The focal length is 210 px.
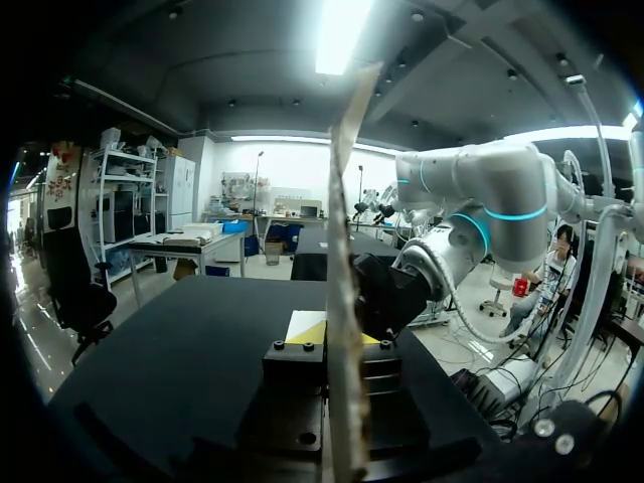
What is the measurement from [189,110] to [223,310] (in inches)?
177.54

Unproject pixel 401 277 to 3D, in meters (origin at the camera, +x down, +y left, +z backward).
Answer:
(0.038, -0.093, -0.268)

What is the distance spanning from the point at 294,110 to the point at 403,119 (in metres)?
2.414

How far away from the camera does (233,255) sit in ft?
10.932

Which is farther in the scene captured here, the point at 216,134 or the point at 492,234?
the point at 216,134

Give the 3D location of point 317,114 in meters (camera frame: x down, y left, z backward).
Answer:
(-2.862, 0.295, -3.838)

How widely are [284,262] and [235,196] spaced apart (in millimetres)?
1933

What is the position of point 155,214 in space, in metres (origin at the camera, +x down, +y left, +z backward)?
(-0.545, 2.807, -2.481)

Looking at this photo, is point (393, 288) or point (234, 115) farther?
point (234, 115)

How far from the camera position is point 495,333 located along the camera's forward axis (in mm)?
1521

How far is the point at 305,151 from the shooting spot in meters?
4.237

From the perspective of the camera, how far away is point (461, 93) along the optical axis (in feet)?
7.497

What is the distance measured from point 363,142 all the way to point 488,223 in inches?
177.08

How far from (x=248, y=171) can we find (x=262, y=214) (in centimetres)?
109.8

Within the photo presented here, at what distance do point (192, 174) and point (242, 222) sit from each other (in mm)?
2606

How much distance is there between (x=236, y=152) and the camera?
4.057m

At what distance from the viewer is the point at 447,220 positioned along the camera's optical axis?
0.317 m

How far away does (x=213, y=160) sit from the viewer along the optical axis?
3989 millimetres

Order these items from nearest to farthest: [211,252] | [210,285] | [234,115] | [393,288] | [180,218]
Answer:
[393,288] → [210,285] → [211,252] → [180,218] → [234,115]

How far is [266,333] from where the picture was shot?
41.3 cm

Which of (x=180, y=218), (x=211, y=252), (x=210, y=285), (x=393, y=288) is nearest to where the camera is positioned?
(x=393, y=288)

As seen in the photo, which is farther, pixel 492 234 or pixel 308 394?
pixel 492 234

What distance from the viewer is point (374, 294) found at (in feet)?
0.846
